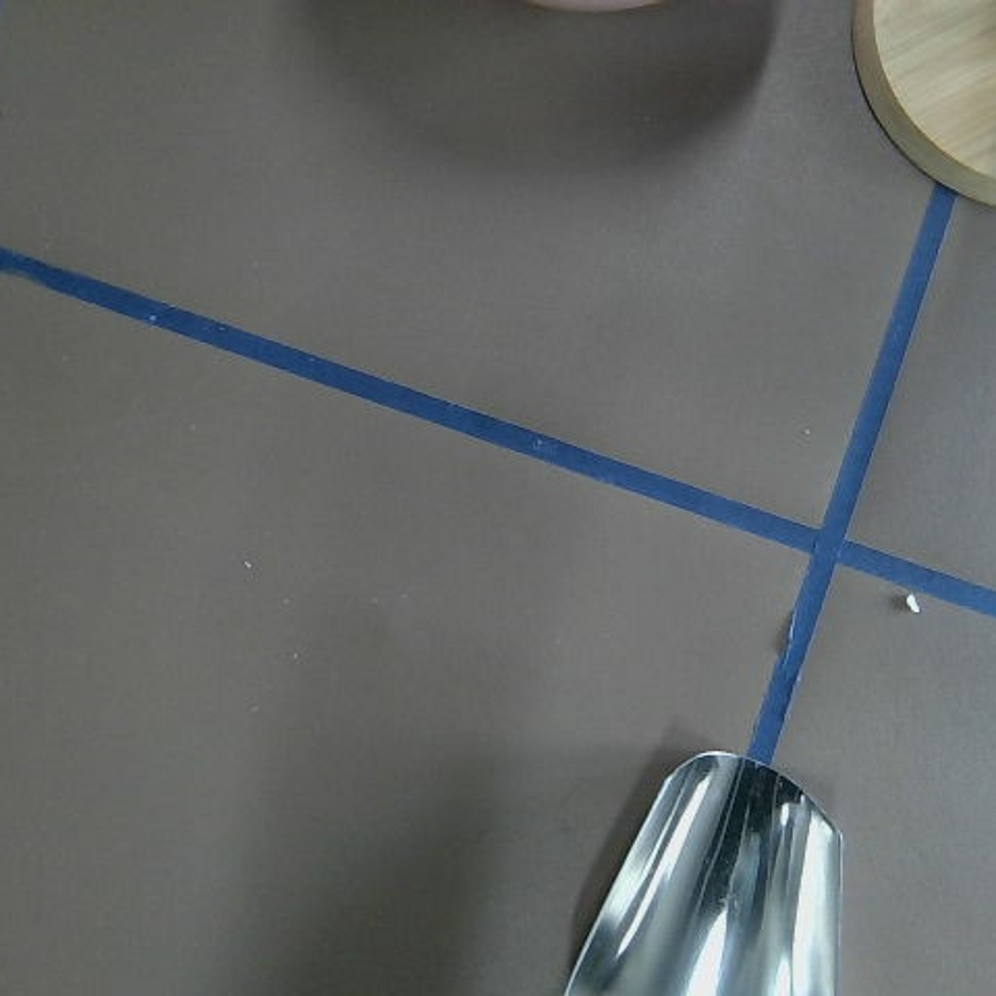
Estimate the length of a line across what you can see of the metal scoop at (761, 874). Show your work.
Physical span ≈ 8.5 cm
Edges: (619, 874), (839, 874)
Apparent span = 839 - 619 = 220 px
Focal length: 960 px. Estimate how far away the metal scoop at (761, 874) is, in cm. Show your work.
Distance from the camera = focal length * physical span / apparent span = 960 * 8.5 / 220 = 37.1 cm
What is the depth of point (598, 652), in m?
0.378
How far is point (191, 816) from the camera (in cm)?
36.8
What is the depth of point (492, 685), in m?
0.376
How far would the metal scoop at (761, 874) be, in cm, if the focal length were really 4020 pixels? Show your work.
Distance from the camera = focal length * physical span / apparent span = 4020 * 8.5 / 220 = 155.3 cm
